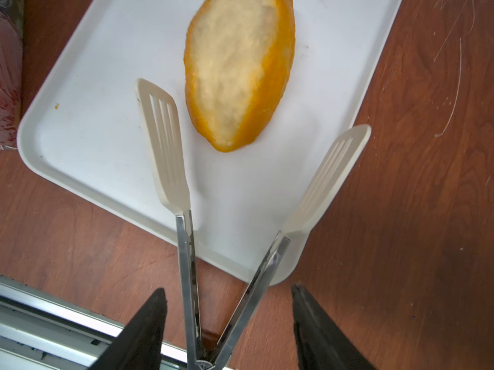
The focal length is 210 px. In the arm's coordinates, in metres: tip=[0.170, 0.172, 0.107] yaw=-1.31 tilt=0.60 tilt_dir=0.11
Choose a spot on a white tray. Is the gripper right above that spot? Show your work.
White tray: pixel (80, 139)
Going straight down, the gripper lands at: (222, 255)
Error right in the image ≈ -0.130 m
Error up in the image ≈ 0.097 m
Image right, in the arm's axes = (cos(yaw), sin(yaw)) = (cos(-1.31), sin(-1.31)) = (0.258, -0.966)
Image up, in the arm's axes = (-sin(yaw), cos(yaw)) = (0.966, 0.258)
Move = error right · image right + error up · image up = -0.130 · (0.258, -0.966) + 0.097 · (0.966, 0.258) = (0.060, 0.151) m
Target = tip + move = (0.170, 0.172) + (0.060, 0.151) = (0.230, 0.323) m
Length of the move = √(0.060² + 0.151²) = 0.162 m
Lined up (within 0.02 m)? 0.162 ≥ 0.02, so no
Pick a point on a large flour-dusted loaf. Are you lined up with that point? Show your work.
Large flour-dusted loaf: pixel (240, 36)
Going straight down, the gripper lands at: (222, 255)
Error right in the image ≈ 0.009 m
Error up in the image ≈ 0.155 m
Image right, in the arm's axes = (cos(yaw), sin(yaw)) = (cos(-1.31), sin(-1.31)) = (0.258, -0.966)
Image up, in the arm's axes = (-sin(yaw), cos(yaw)) = (0.966, 0.258)
Move = error right · image right + error up · image up = 0.009 · (0.258, -0.966) + 0.155 · (0.966, 0.258) = (0.152, 0.031) m
Target = tip + move = (0.170, 0.172) + (0.152, 0.031) = (0.322, 0.203) m
Length of the move = √(0.152² + 0.031²) = 0.155 m
Lined up (within 0.02 m)? 0.155 ≥ 0.02, so no
